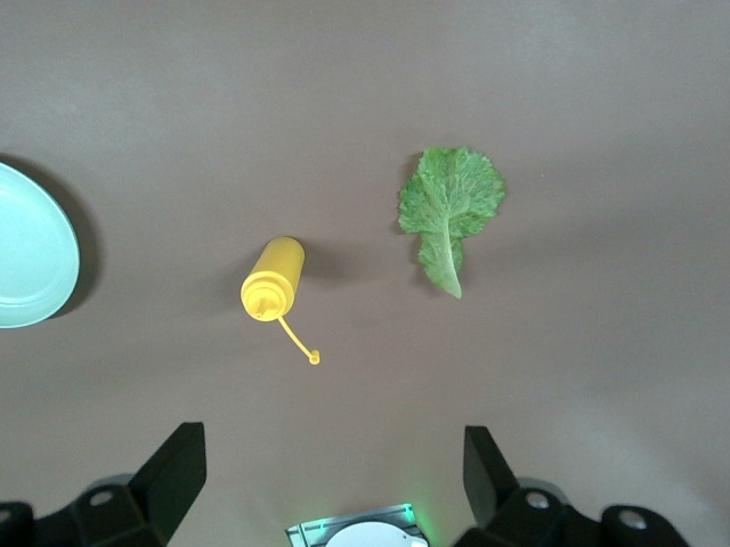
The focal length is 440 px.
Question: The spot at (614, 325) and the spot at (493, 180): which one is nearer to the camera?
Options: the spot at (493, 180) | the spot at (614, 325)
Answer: the spot at (493, 180)

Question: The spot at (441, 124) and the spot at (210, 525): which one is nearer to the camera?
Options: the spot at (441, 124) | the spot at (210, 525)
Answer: the spot at (441, 124)

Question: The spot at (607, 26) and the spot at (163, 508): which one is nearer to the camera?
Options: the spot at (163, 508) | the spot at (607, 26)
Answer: the spot at (163, 508)

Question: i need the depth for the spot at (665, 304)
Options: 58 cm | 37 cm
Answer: 58 cm

